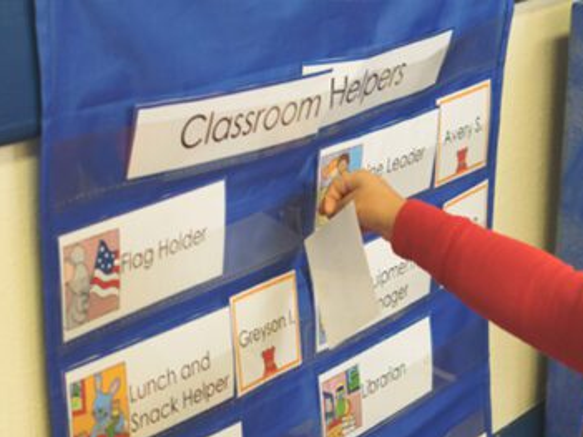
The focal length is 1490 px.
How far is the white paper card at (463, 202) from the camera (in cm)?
168.5
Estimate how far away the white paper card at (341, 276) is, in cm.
143.0
